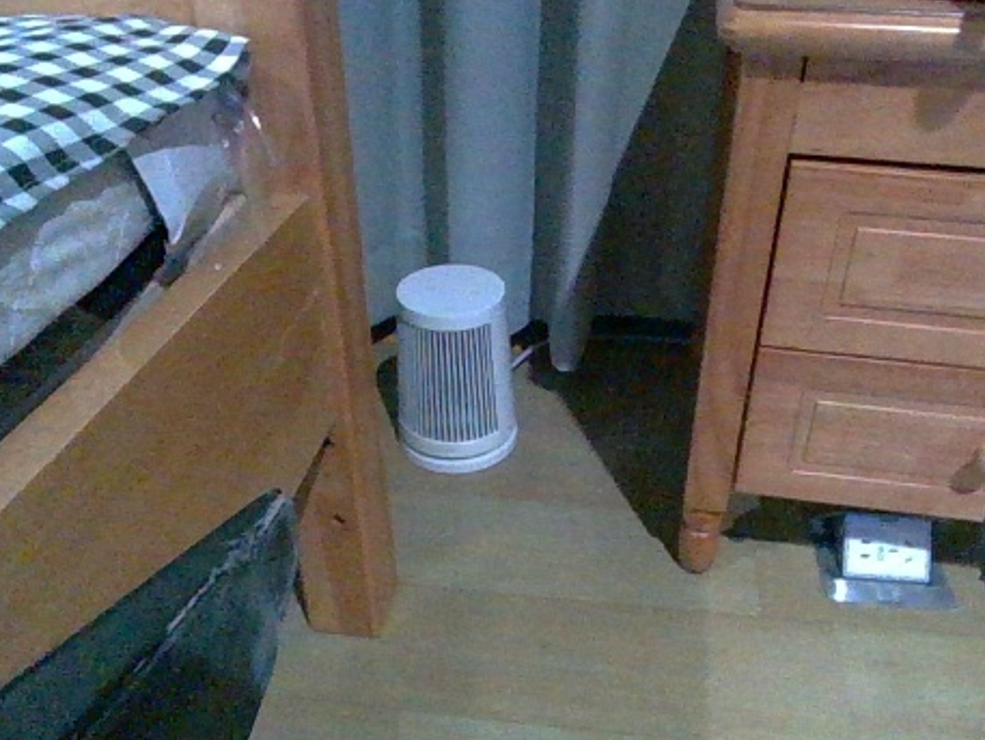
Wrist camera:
the black-and-white checked cover at (1, 102) along-axis distance ahead of gripper (millimetres)	247
the black-and-white checked cover at (1, 102) horizontal offset from tool tip (millimetres; positive means right)	-219
